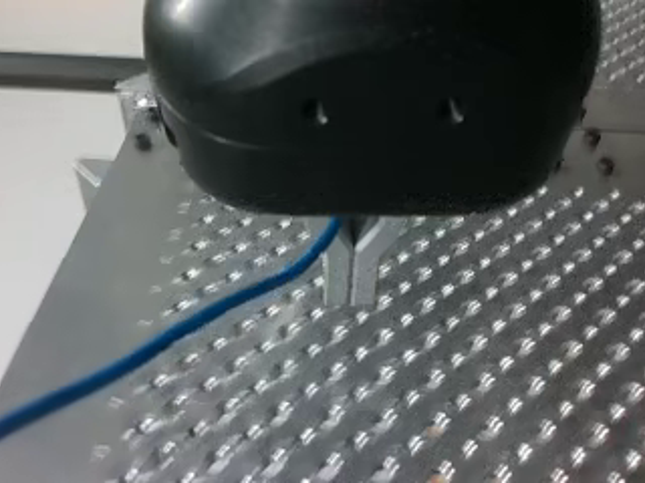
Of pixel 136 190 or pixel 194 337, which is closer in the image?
pixel 194 337

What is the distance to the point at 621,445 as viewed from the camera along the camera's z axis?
23.1cm

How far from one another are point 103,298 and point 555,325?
0.662ft

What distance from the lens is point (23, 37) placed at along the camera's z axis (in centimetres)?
162.1

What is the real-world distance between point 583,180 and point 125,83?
1.047 feet

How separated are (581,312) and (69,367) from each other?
22.3 cm

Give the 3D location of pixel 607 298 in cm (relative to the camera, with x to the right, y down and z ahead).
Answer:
(13.2, 2.7, 28.7)

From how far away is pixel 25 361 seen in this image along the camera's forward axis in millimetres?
247

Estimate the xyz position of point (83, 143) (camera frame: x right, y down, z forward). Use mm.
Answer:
(-620, -254, 1587)

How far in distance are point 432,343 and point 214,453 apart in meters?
0.104

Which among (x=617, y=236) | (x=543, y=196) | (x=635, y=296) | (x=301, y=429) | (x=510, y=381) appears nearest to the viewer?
(x=301, y=429)

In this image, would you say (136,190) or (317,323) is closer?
(317,323)

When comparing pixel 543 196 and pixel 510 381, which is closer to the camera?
pixel 510 381

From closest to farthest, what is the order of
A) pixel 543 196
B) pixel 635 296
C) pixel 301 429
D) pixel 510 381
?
pixel 301 429 < pixel 510 381 < pixel 635 296 < pixel 543 196

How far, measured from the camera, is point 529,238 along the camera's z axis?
0.316 metres

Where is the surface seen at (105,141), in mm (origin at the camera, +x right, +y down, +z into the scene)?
(-568, -261, 1602)

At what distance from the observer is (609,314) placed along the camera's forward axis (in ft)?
0.917

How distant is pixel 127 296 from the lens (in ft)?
0.902

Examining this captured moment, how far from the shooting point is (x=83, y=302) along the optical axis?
0.889 feet

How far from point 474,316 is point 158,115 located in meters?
0.235

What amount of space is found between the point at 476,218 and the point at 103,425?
0.208m

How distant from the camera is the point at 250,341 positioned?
259 mm

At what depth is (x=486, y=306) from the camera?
0.280m
